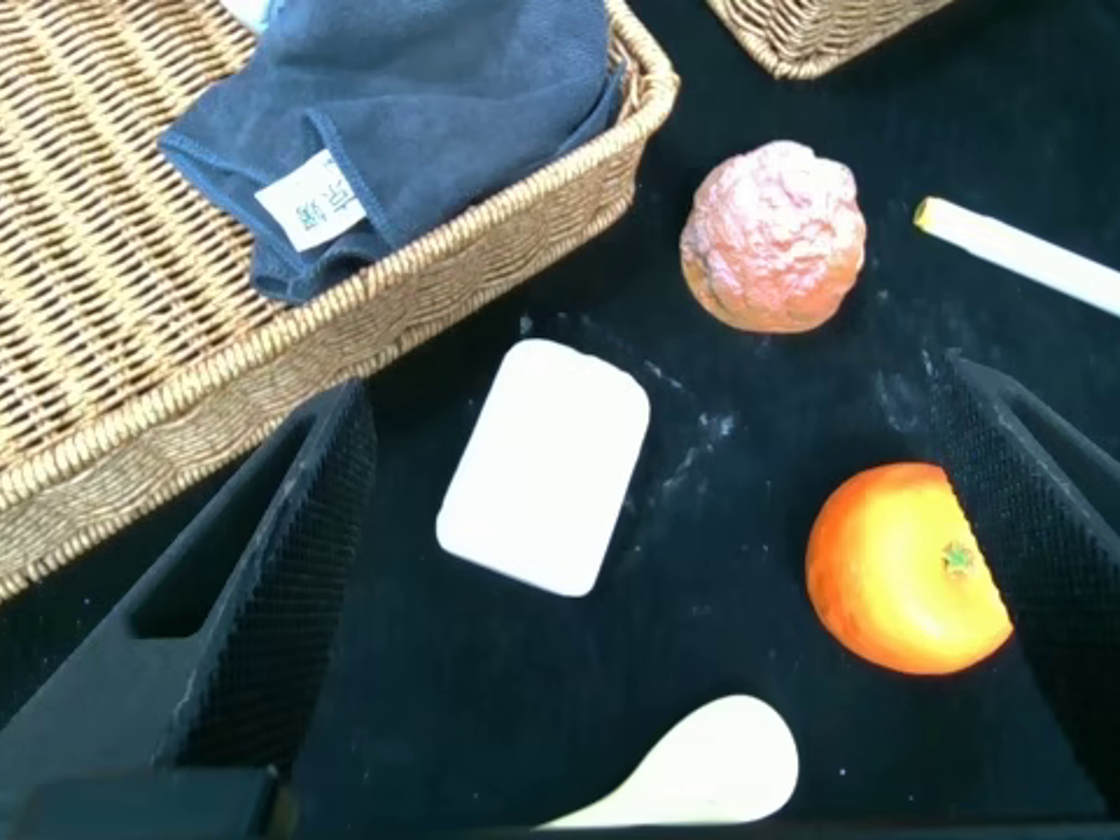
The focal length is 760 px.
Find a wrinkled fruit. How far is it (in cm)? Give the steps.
Position in the image: (773, 234)
Edge pixels: (735, 324), (813, 157)
Size in pixels = sqrt((813 - 735)**2 + (324 - 157)**2) = 184 px
Real size ~ 7.0 cm
Distance from the camera = focal length * real size / size in pixels = 760 * 7.0 / 184 = 28.9 cm
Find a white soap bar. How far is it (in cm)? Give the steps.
Position in the image: (528, 512)
Edge pixels: (507, 575), (587, 356)
Size in pixels = sqrt((587 - 507)**2 + (575 - 356)**2) = 233 px
Real size ~ 8.5 cm
Distance from the camera = focal length * real size / size in pixels = 760 * 8.5 / 233 = 27.7 cm
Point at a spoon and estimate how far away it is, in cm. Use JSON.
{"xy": [715, 773], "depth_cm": 26.0}
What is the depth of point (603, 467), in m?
0.27
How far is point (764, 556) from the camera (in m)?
0.29
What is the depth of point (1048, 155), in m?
0.38
